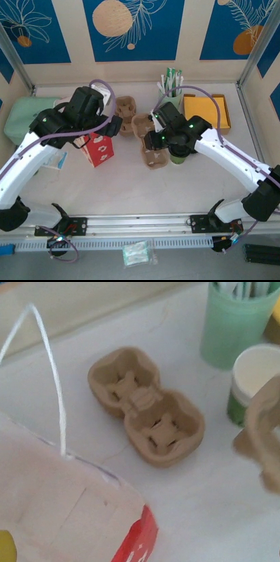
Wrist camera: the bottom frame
Along the gripper's pointing direction, the coffee cup @ (264,371) lies ahead of the fingertips by 29.4 centimetres.
For the fingertips to be even with the white paper bag @ (28,506), the arm must advance 28.8 centimetres.
The left-right offset of the white paper bag @ (28,506) with respect to the end effector is 19.8 centimetres left.
Distance from the fingertips to the brown two-cup cardboard carrier @ (146,406): 32.8 centimetres.
To face the coffee cup @ (264,371) head-on, the hand should translate 15.9 centimetres right and 0.7 centimetres up.
